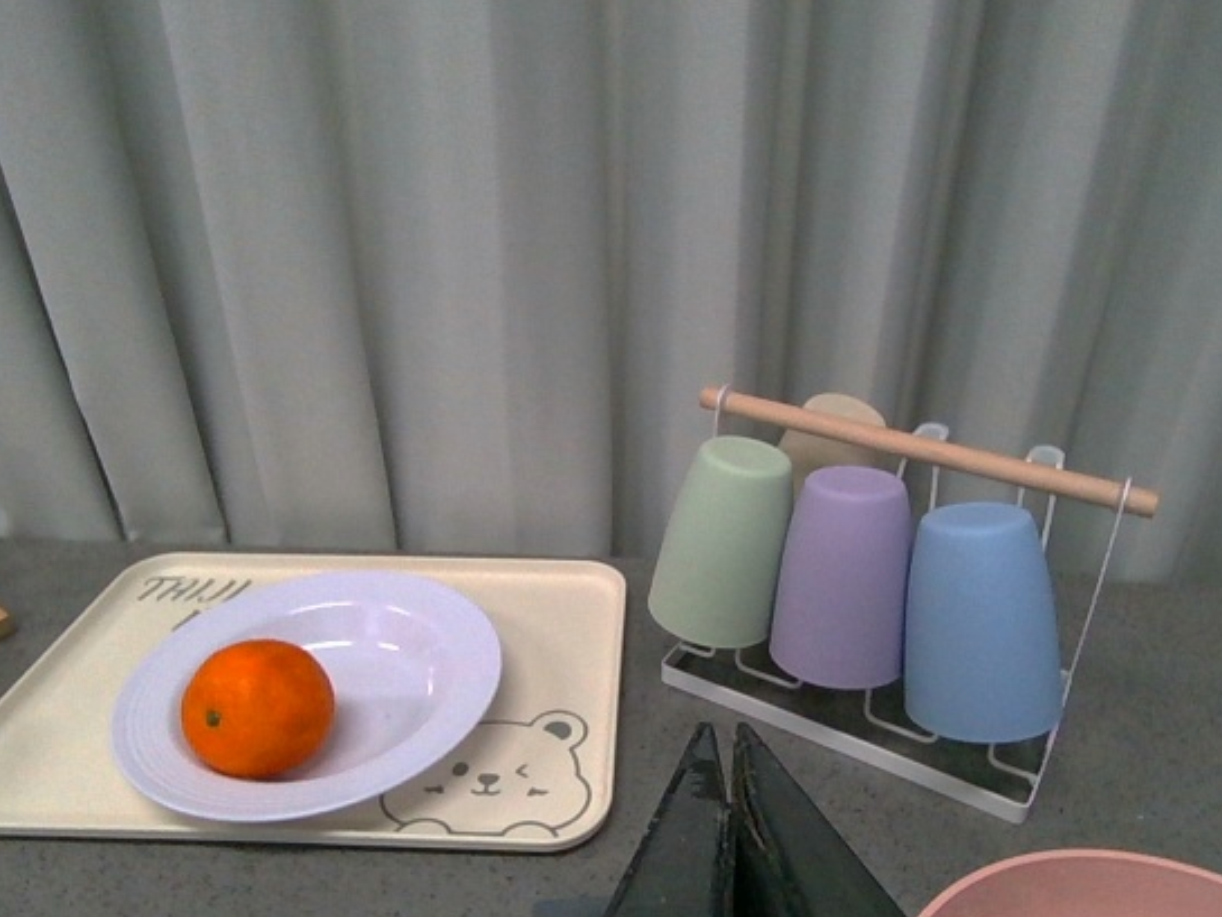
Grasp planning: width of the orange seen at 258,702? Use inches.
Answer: About 3.0 in
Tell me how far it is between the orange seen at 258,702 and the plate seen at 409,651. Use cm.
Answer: About 14.7 cm
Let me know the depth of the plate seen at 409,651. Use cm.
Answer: About 59.9 cm
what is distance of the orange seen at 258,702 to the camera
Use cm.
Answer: About 46.0 cm
